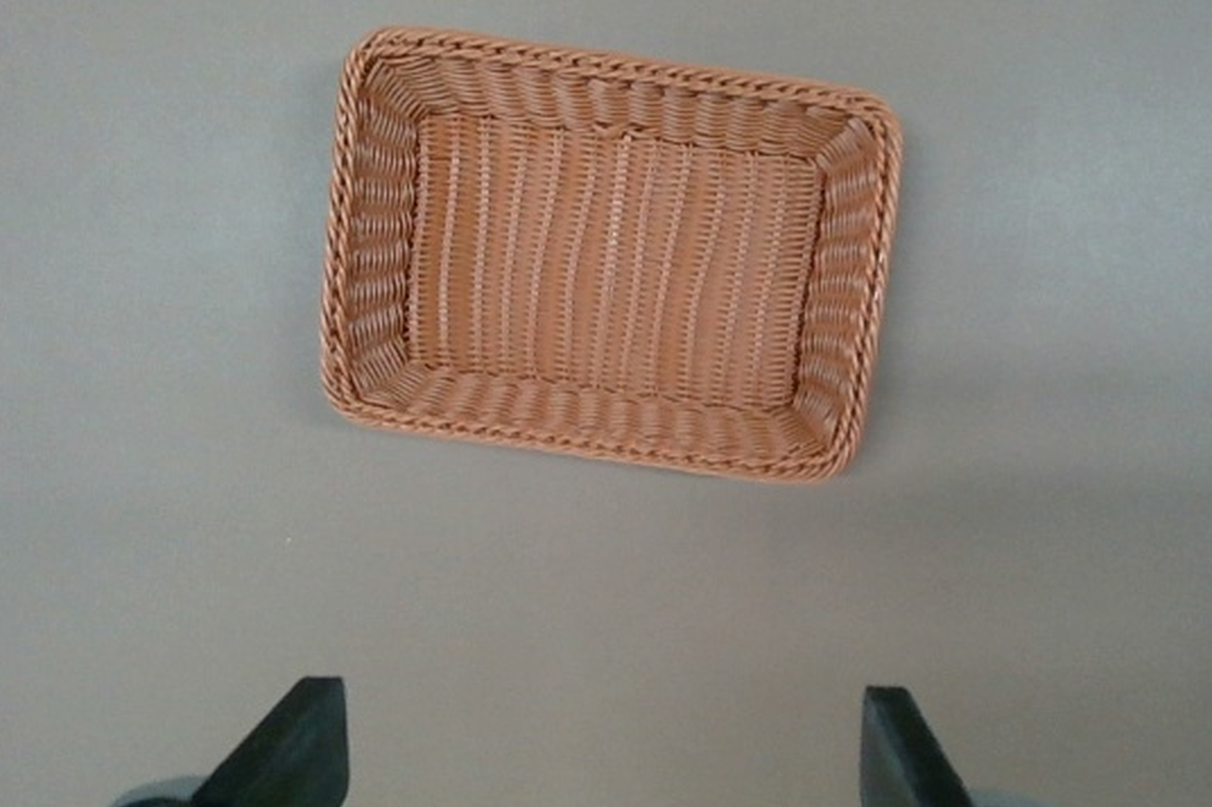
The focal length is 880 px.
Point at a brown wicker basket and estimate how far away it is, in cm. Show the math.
Pixel: (600, 256)
Endpoints: (330, 217), (883, 294)
Size in pixels = sqrt((883 - 330)^2 + (294 - 217)^2) = 558 px
Real size ≈ 34.5 cm
Distance = focal length * real size / size in pixels = 880 * 34.5 / 558 = 54.4 cm
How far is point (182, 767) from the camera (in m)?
0.65
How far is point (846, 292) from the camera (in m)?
0.56
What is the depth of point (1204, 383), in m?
0.61
